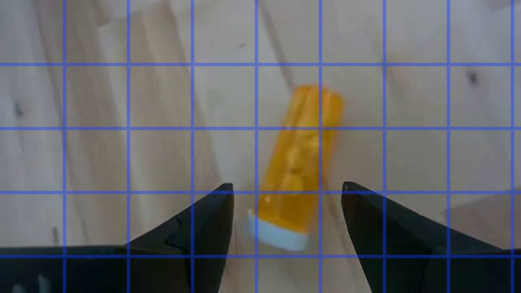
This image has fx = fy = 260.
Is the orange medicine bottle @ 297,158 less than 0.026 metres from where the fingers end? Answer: yes
